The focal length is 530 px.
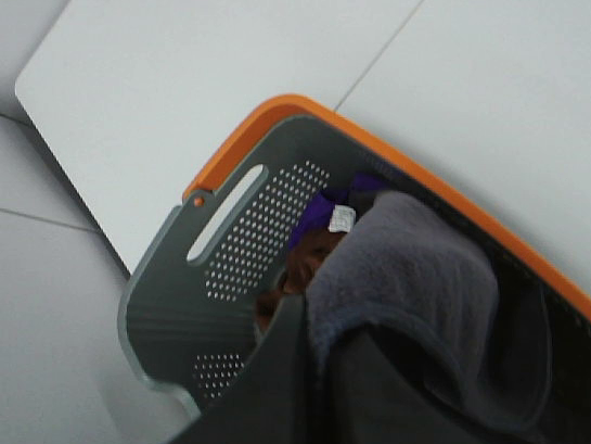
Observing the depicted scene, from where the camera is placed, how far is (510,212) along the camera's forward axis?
0.512m

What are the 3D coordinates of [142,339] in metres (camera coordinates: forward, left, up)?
(0.478, 0.132, -0.101)

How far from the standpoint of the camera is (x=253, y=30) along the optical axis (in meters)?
0.729

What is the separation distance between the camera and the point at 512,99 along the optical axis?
531mm

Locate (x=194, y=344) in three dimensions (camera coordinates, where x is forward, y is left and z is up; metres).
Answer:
(0.523, 0.096, -0.116)

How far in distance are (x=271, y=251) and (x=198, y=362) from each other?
5.15 inches

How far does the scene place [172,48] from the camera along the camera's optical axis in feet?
2.634

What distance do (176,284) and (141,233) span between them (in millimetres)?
272

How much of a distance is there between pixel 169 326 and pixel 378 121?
31.4cm

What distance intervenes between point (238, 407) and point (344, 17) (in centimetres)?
64.7

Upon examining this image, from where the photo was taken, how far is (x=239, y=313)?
1.902 feet

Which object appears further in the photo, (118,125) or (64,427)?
(118,125)

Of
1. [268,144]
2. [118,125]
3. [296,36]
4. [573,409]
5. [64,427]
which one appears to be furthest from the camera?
[118,125]

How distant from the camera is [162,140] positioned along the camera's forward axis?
0.775 metres

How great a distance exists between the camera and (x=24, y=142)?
0.960 metres

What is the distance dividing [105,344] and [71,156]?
0.341 meters

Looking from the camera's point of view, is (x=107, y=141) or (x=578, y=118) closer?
(x=578, y=118)

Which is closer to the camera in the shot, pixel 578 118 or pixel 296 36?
pixel 578 118

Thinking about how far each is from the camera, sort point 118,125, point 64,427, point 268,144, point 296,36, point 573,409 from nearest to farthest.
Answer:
point 573,409 → point 268,144 → point 64,427 → point 296,36 → point 118,125

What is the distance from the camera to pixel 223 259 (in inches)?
20.93

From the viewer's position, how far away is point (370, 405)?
3.01 inches

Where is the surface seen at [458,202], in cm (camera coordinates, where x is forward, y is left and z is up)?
(34.2, -10.5, 1.3)

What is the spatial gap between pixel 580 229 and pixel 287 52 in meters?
0.409
